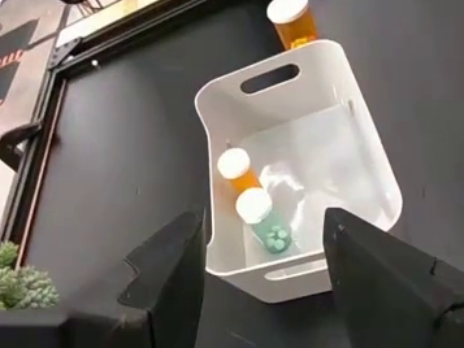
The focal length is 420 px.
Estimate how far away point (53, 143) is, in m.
0.60
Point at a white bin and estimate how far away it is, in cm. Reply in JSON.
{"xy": [300, 125], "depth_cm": 42.2}
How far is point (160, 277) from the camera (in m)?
0.07
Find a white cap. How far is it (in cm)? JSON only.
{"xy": [255, 204], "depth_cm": 31.4}
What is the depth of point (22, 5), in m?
3.47
